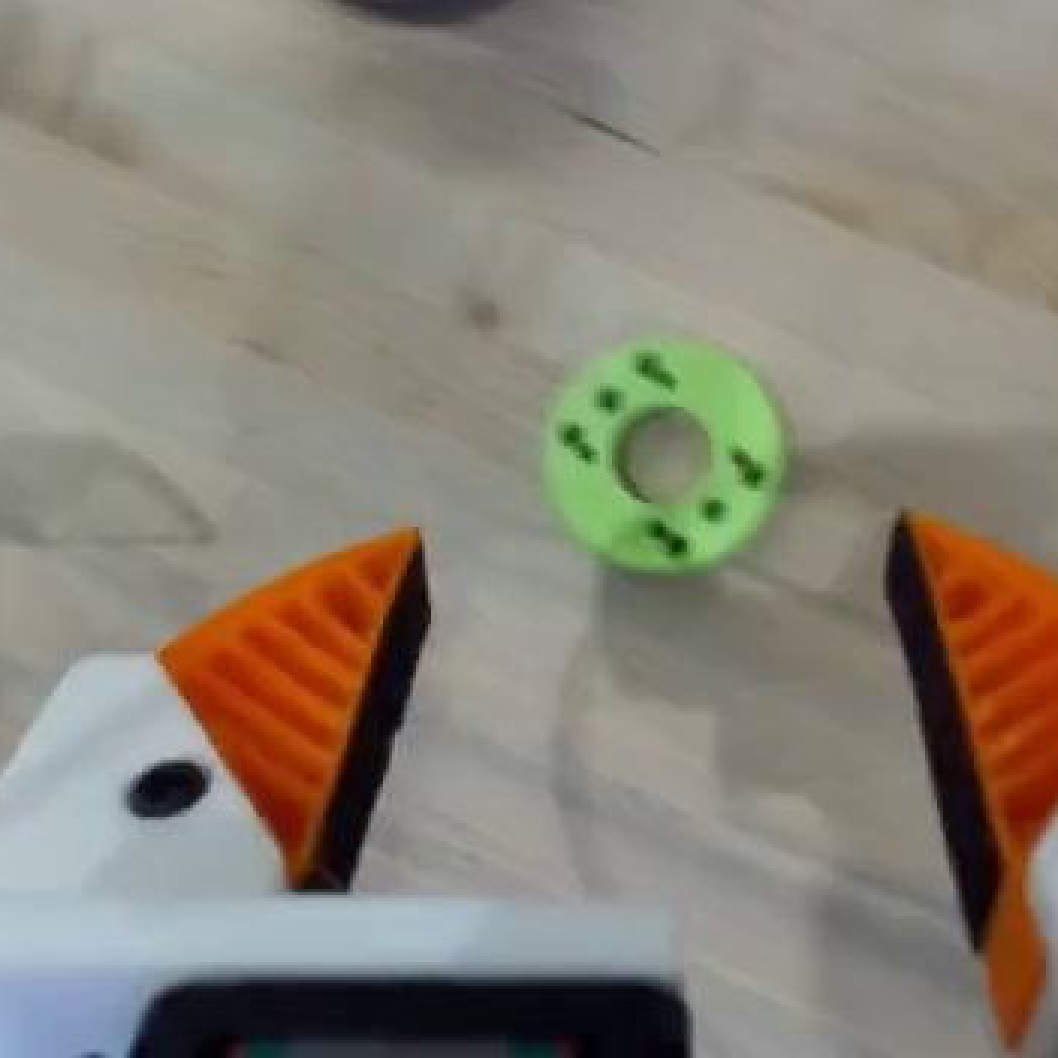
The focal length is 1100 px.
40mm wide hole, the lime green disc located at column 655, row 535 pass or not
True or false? false
